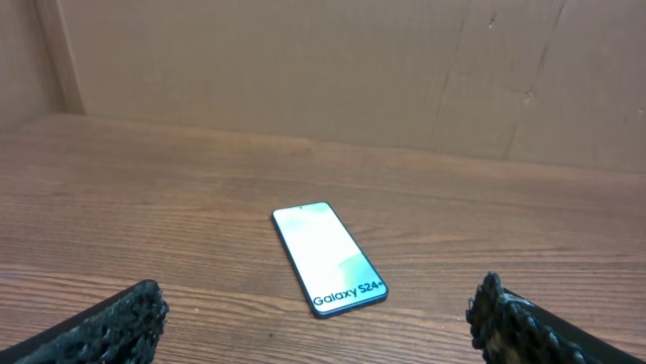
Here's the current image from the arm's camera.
1. Exercise: find the lateral displacement from the fingertips to the phone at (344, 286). Measure in inches.
0.8 inches right
2. Question for the scene: gripper goes 3 inches ahead in its facing direction — is the phone still beyond it?
yes
